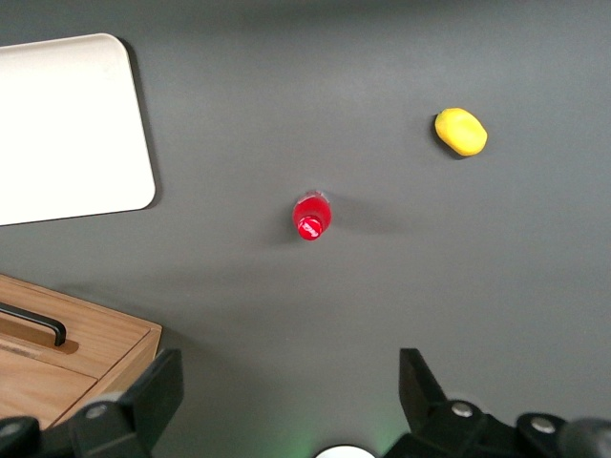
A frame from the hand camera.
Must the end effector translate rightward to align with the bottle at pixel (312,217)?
Yes.
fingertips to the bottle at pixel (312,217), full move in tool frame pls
Right by 1.2 cm, then up by 2.9 cm, then forward by 31.6 cm.
